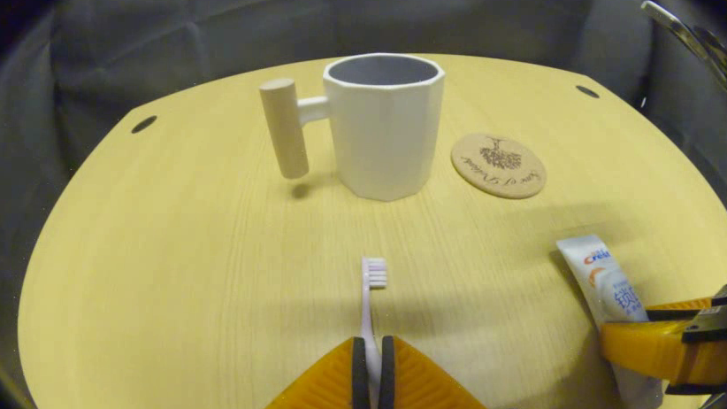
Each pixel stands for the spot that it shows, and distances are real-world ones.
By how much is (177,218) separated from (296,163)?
140 millimetres

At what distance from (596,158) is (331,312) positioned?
365mm

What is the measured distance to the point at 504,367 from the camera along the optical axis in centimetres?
12.9

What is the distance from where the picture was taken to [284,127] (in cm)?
18.2

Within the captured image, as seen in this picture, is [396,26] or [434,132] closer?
[434,132]

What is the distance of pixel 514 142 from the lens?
267mm

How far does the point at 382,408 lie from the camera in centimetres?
7.0

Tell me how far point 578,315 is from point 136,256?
0.38m

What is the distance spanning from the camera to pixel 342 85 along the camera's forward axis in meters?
0.16

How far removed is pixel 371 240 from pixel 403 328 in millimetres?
76

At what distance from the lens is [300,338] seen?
15.4cm

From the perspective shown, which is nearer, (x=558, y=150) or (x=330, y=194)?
(x=330, y=194)

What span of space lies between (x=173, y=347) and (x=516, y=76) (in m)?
0.66

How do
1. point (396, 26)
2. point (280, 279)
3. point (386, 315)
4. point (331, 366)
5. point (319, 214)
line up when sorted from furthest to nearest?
1. point (396, 26)
2. point (319, 214)
3. point (280, 279)
4. point (386, 315)
5. point (331, 366)

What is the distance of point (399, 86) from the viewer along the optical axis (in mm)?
152

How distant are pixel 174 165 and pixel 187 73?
45.3cm

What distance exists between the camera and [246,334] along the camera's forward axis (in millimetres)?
155

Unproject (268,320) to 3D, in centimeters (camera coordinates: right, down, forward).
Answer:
(-6.3, 8.5, 16.3)

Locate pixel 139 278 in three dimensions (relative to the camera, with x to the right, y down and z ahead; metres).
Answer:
(-0.203, 0.070, 0.183)

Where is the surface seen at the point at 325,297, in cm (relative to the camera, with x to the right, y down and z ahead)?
(-2.6, 6.9, 17.4)

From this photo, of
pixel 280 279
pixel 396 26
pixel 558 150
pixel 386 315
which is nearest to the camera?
pixel 386 315

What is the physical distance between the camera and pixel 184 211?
23.4 centimetres

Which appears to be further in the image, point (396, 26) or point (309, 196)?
point (396, 26)
